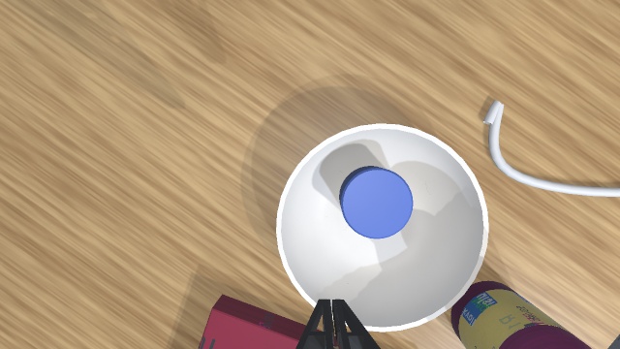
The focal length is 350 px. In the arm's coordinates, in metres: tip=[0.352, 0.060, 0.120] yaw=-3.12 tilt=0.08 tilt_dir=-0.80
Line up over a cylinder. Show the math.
Cylinder: pixel (375, 202)
Where the gripper would land: (329, 237)
Gap right in the image ≈ 0.026 m
Gap up in the image ≈ 0.030 m
Image right, in the arm's axes = (cos(yaw), sin(yaw)) = (cos(-3.12), sin(-3.12)) = (-1.000, -0.022)
Image up, in the arm's axes = (-sin(yaw), cos(yaw)) = (0.022, -1.000)
Move = gap right × image right + gap up × image up = 0.026 × (-1.000, -0.022) + 0.030 × (0.022, -1.000) = (-0.025, -0.031) m
New position = tip + move = (0.352, 0.060) + (-0.025, -0.031) = (0.327, 0.029) m
Length of the move = √((-0.025)² + (-0.031)²) = 0.040 m
Lined up before moving (within 0.02 m)? 0.040 ≥ 0.02, so no
